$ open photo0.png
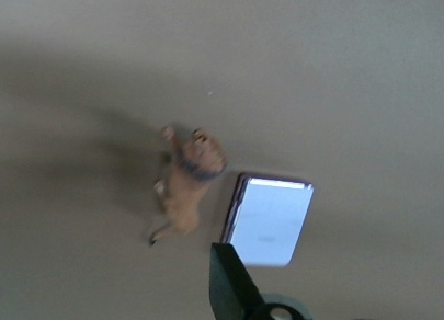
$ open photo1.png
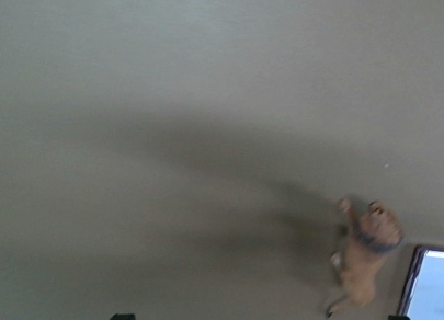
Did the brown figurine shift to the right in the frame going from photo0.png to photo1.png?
Yes.
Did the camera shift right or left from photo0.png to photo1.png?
Left.
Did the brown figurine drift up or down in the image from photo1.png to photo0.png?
Up.
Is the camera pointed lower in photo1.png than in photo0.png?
No.
